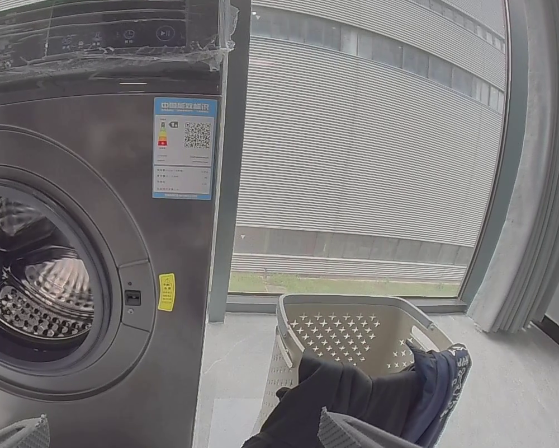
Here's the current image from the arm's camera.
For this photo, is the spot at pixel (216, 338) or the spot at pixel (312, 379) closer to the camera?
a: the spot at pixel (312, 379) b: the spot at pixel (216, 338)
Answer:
a: the spot at pixel (312, 379)
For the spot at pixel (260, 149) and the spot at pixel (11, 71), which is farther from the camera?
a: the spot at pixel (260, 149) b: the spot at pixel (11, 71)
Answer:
a: the spot at pixel (260, 149)
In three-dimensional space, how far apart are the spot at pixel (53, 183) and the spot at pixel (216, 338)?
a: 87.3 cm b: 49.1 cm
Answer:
a: 87.3 cm
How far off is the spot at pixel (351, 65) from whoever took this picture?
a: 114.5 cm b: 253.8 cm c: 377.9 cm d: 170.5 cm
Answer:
a: 114.5 cm
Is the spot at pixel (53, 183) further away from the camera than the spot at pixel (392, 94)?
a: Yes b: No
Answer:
b: No
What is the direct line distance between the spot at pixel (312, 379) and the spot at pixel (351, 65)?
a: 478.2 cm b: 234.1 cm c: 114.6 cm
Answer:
c: 114.6 cm
